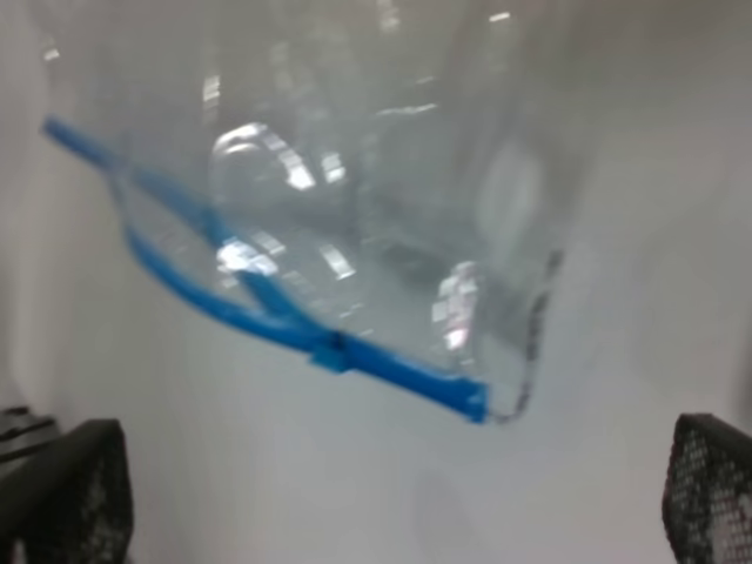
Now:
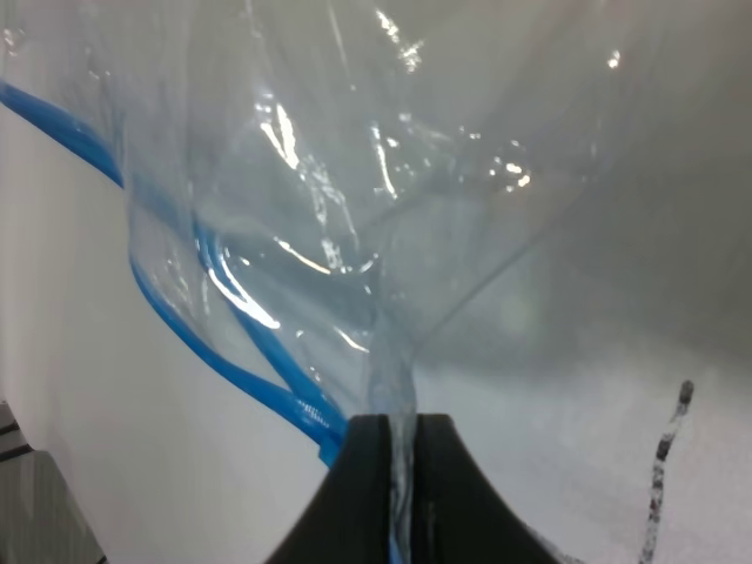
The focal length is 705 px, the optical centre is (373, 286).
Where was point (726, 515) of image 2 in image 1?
[579, 347]
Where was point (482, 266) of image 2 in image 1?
[422, 189]
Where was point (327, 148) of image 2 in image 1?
[309, 110]
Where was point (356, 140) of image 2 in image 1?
[332, 101]
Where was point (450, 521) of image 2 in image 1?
on the gripper
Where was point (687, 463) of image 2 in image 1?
[554, 313]
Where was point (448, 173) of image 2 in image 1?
[399, 120]
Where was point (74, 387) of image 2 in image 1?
[84, 350]
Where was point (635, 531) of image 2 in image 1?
[520, 373]
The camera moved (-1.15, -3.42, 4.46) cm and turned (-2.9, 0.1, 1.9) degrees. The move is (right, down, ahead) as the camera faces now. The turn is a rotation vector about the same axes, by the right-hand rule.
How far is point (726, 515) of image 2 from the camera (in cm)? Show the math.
In image 1: (579, 347)
Lens distortion: small
With the camera's turn undone = (579, 347) rotated by (2.9, -0.1, -1.9) degrees = (578, 304)
Disparity in y = 304 - 515 = -211 px
Pixels from centre = 304 - 286 = 18 px
Depth = (focal length * move down - pixels from centre * move ahead) / disparity = (705 * (-3.42) - 18 * 4.46) / (-211) = (-2411.1 - 80.28) / (-211) = -2491.38 / (-211) = 11.8 cm
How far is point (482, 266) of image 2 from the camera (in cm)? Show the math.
In image 1: (422, 189)
Lens distortion: small
With the camera's turn undone = (422, 189) rotated by (2.9, -0.1, -1.9) degrees = (417, 151)
Disparity in y = 151 - 266 = -115 px
Pixels from centre = 151 - 286 = -135 px
Depth = (focal length * move down - pixels from centre * move ahead) / disparity = (705 * (-3.42) - (-135) * 4.46) / (-115) = (-2411.1 - (-602.1)) / (-115) = -1809 / (-115) = 15.7 cm
